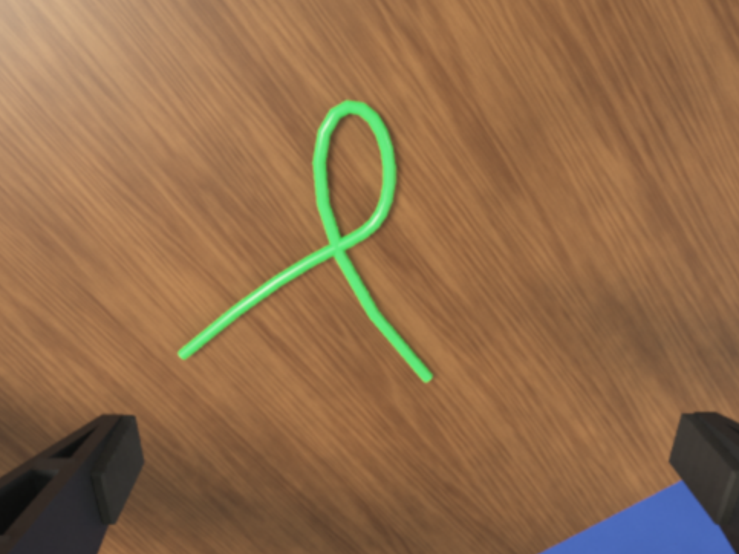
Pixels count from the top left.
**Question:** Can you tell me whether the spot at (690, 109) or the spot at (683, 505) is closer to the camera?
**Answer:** the spot at (690, 109)

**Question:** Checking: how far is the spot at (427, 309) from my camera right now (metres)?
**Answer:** 0.305 m

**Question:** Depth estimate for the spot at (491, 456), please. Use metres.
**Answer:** 0.341 m

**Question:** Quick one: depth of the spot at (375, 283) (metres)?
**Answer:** 0.299 m

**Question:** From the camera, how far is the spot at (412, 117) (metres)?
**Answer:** 0.270 m

